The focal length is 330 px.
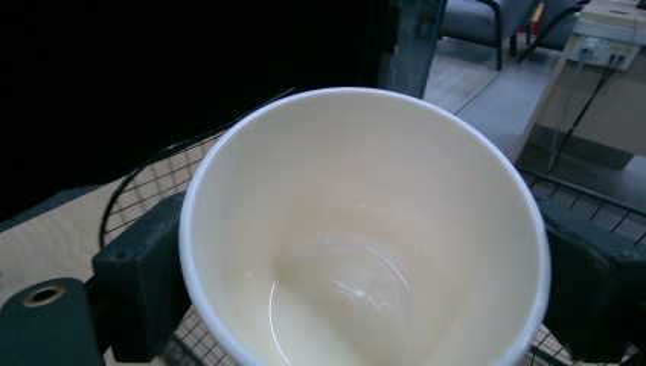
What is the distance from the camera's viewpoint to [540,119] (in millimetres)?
1338

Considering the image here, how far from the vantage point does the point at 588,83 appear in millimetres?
1180

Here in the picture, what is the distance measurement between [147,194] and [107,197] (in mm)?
45

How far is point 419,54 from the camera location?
181.1cm

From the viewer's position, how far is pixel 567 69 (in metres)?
1.201

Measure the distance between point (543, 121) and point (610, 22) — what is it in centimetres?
37.7

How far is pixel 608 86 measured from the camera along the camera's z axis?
1.154 m

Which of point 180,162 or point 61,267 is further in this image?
point 180,162

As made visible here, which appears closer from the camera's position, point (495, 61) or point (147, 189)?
point (147, 189)

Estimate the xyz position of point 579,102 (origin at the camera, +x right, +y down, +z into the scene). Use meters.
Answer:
(0.963, -0.302, 1.223)

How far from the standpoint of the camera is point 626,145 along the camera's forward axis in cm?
120.5

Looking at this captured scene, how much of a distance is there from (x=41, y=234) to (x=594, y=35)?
155.1 centimetres

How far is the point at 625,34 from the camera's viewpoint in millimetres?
1068

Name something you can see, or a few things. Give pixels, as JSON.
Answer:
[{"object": "cup", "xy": [366, 229]}]

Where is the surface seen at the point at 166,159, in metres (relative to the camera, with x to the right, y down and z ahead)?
(-0.232, -0.037, 0.495)

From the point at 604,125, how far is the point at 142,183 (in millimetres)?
1517

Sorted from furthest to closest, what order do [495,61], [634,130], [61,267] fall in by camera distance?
[495,61]
[634,130]
[61,267]

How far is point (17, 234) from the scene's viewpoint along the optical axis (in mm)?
364
